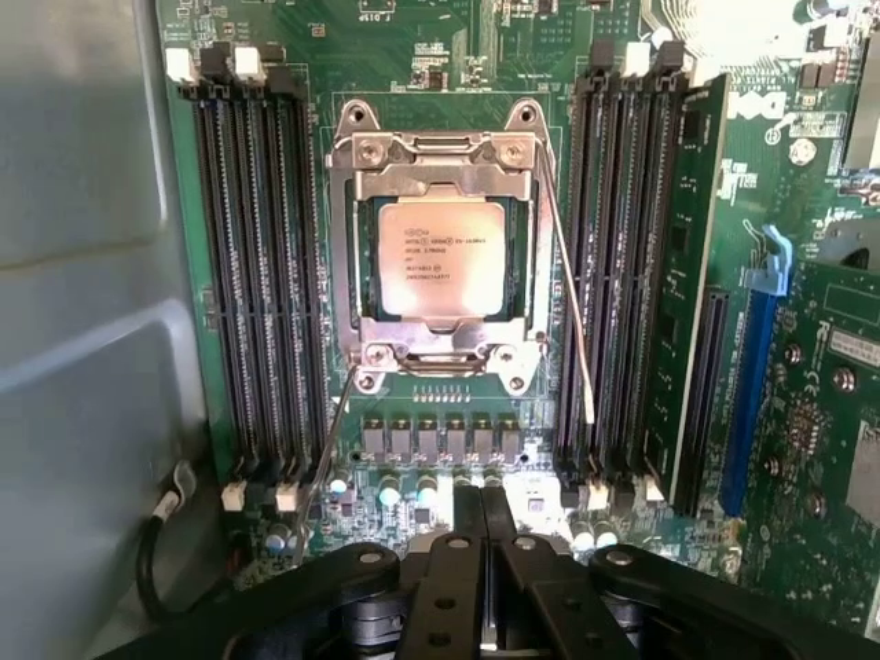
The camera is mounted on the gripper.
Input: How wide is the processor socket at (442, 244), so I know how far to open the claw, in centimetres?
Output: ~4.3 centimetres.
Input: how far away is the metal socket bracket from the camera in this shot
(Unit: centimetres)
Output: ~17.6 centimetres.
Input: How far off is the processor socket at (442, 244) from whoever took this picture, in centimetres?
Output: ~18.2 centimetres.
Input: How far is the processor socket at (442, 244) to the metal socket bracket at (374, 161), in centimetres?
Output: ~3.5 centimetres.
